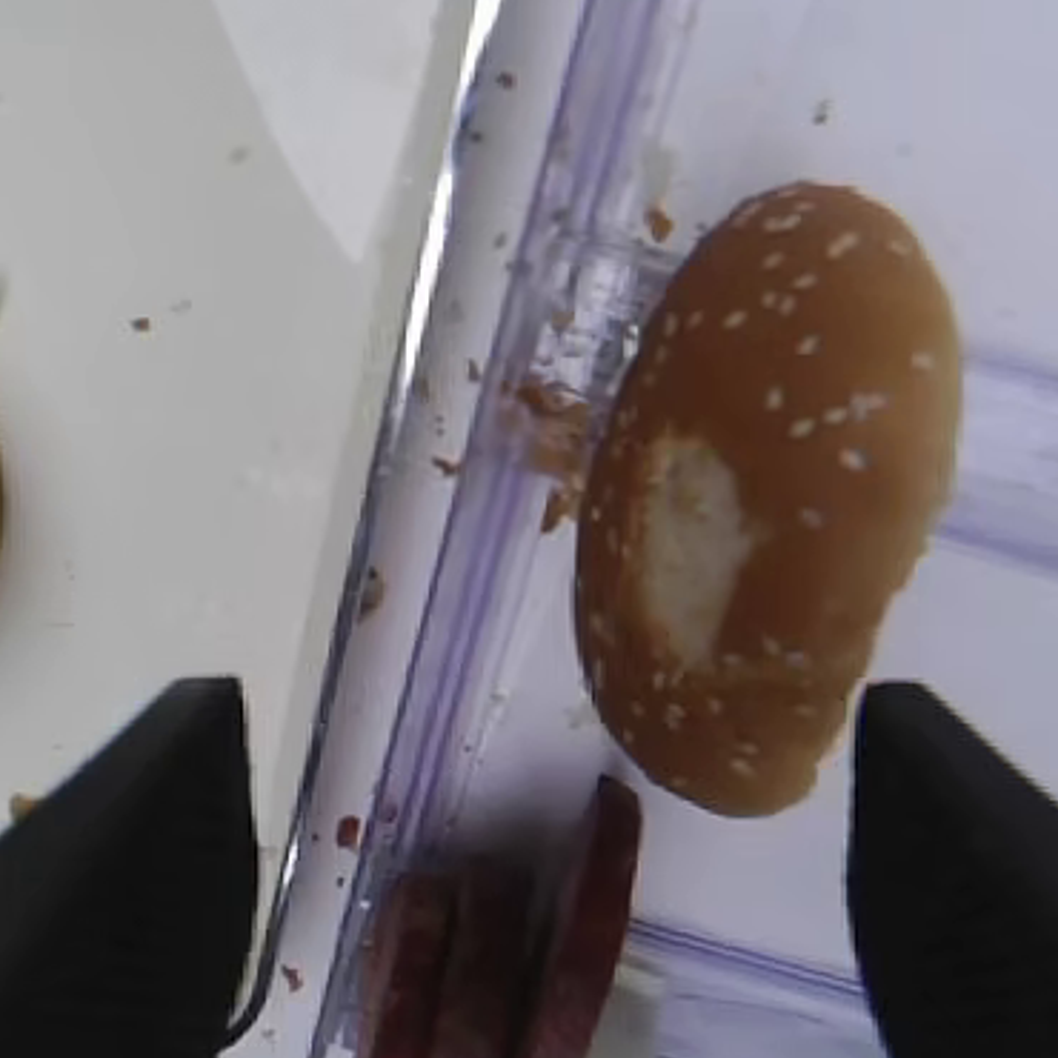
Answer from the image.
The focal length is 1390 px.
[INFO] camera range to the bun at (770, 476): 0.158 meters
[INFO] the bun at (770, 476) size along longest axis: 0.078 meters
